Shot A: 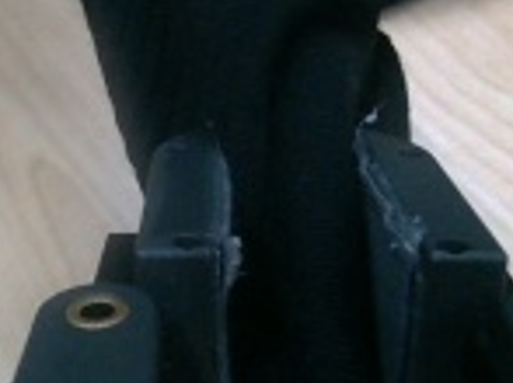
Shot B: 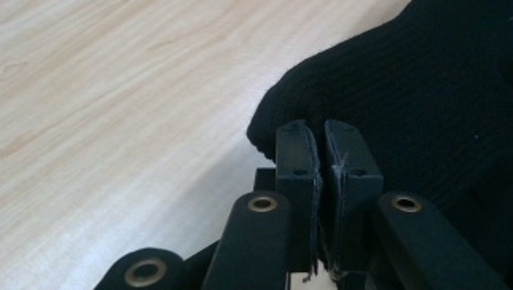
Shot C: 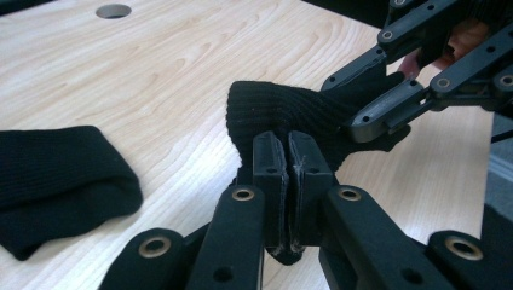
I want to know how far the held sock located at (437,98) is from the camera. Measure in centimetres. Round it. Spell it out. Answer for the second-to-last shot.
thirteen centimetres

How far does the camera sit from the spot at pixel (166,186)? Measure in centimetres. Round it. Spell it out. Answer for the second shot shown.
twenty-one centimetres

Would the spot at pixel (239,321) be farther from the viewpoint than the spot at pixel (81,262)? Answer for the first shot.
no

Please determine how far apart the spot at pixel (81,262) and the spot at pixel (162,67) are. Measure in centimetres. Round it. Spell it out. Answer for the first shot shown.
ten centimetres

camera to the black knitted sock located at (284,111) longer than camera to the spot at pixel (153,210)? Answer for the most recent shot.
no

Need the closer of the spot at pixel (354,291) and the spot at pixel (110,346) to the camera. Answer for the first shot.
the spot at pixel (110,346)

